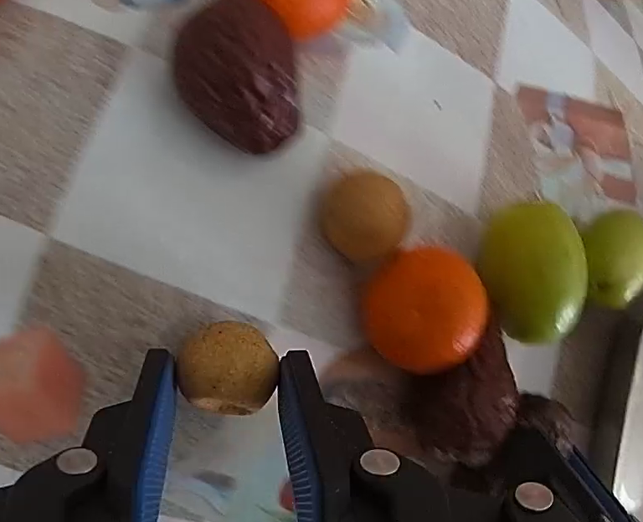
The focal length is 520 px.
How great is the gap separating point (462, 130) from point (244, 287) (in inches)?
4.13

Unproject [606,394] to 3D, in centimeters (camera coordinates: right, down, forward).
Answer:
(13.7, 6.3, 21.2)

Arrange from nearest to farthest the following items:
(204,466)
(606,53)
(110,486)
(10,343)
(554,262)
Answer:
(110,486)
(10,343)
(204,466)
(554,262)
(606,53)

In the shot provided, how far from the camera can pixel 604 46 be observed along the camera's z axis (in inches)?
9.65

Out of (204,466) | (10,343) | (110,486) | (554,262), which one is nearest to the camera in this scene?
(110,486)

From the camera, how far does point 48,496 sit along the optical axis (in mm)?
62

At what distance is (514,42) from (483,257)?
0.106 metres

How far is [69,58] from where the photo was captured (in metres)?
0.123

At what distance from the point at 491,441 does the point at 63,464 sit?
121 millimetres

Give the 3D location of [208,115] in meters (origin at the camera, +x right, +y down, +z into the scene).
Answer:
(-0.028, -0.037, 0.126)

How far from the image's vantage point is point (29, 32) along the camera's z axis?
4.62 inches

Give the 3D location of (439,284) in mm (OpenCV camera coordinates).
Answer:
(32, 7, 137)

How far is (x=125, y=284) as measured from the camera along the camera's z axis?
12.4cm

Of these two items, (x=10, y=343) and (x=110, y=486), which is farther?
(x=10, y=343)

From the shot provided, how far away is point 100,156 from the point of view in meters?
0.124

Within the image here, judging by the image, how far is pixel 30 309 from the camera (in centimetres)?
11.2

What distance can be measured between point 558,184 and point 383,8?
0.108m

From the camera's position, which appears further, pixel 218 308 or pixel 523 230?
pixel 523 230

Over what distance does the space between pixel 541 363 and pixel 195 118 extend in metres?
0.164

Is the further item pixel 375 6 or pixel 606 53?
pixel 606 53

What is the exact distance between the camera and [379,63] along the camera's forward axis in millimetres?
172

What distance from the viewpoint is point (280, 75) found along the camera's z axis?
0.123 m

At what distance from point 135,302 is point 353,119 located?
0.091 metres
